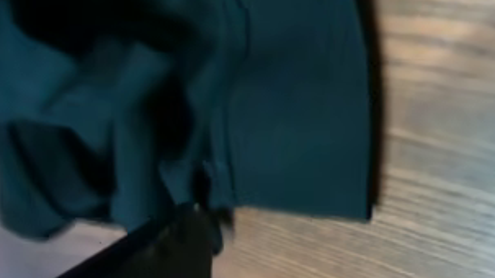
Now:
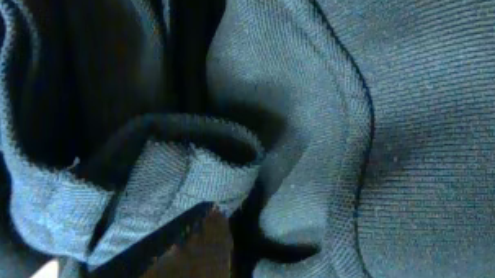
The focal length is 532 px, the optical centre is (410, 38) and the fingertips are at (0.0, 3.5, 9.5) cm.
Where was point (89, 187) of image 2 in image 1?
[67, 58]
